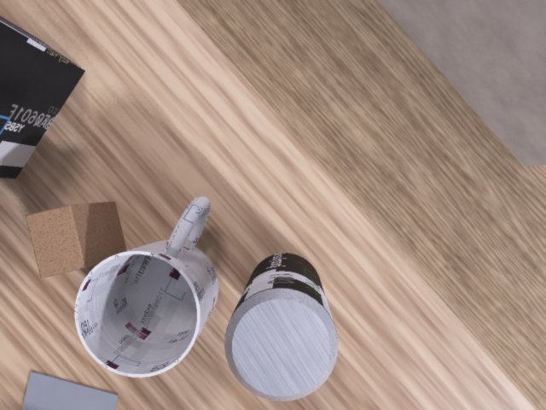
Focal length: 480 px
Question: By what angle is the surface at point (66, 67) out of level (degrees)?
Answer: Approx. 90 deg.

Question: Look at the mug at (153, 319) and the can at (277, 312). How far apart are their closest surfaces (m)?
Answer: Approx. 0.021 metres.

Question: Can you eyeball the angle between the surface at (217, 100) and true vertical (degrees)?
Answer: Approx. 90 deg.

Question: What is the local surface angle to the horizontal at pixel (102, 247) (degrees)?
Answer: Approx. 90 deg.

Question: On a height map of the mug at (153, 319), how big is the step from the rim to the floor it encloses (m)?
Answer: Approx. 0.074 metres.

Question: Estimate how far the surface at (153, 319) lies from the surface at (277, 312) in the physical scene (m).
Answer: Approx. 0.166 metres.

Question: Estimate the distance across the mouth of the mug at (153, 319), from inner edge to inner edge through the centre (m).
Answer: Approx. 0.070 metres.

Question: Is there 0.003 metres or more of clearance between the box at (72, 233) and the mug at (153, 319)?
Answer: Yep.

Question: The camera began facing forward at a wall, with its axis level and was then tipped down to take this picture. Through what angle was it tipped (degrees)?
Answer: Approx. 87 deg.

